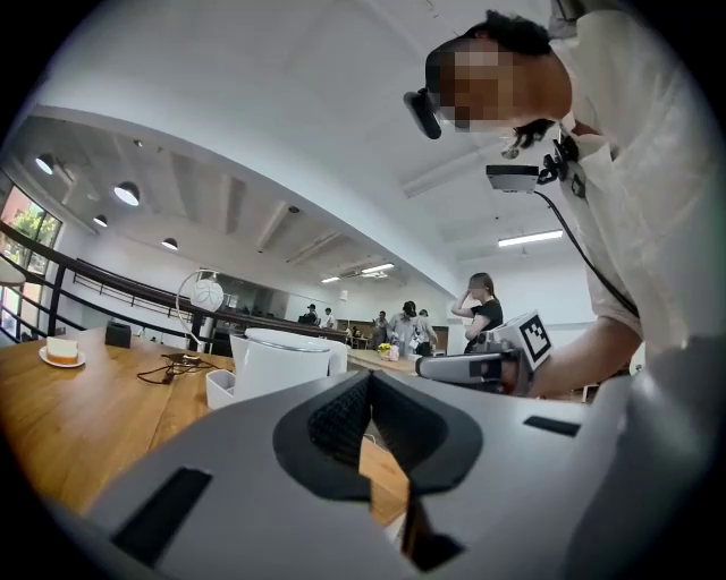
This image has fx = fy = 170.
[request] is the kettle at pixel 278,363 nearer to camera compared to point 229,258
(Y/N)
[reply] Y
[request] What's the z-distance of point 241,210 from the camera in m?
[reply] 3.94
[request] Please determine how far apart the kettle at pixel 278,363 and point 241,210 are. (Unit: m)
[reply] 5.57
